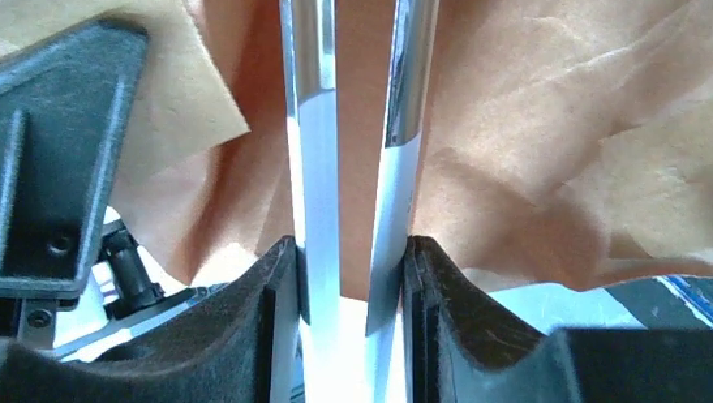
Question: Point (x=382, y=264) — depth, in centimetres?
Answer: Close to 14cm.

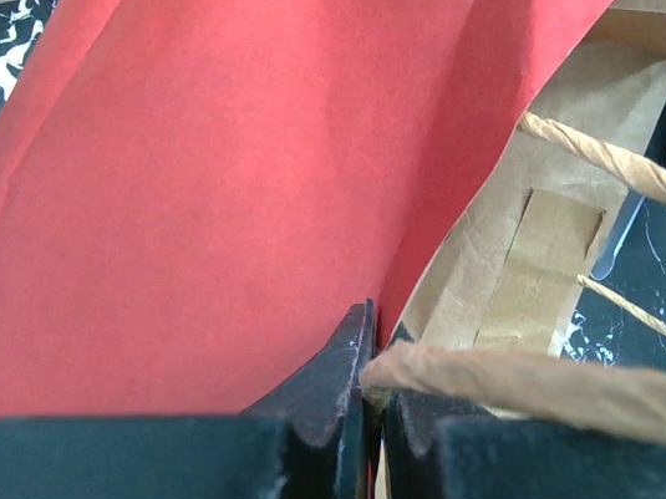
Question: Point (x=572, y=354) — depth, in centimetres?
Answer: Close to 36cm.

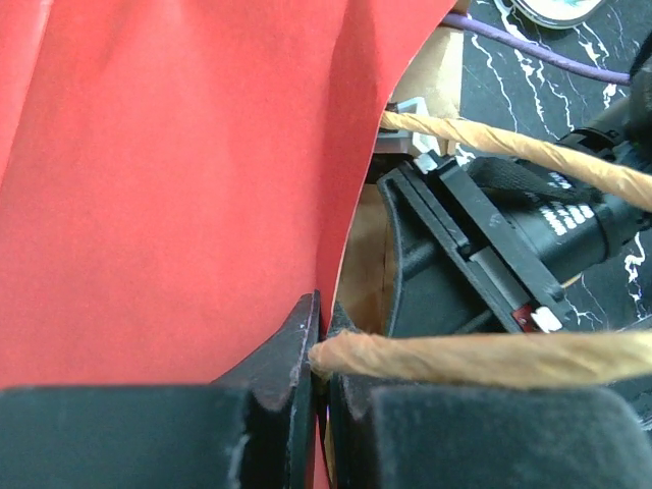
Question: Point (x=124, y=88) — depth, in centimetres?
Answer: Close to 17cm.

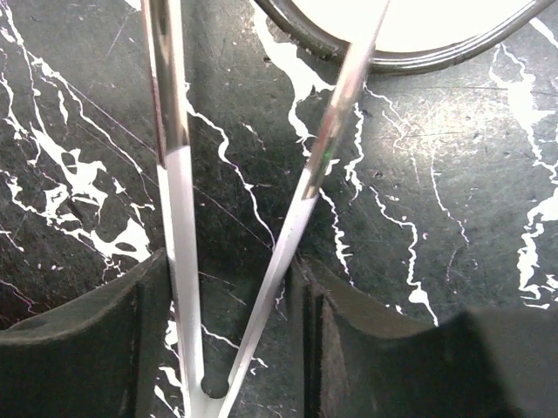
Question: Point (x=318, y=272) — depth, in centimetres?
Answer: Close to 12cm.

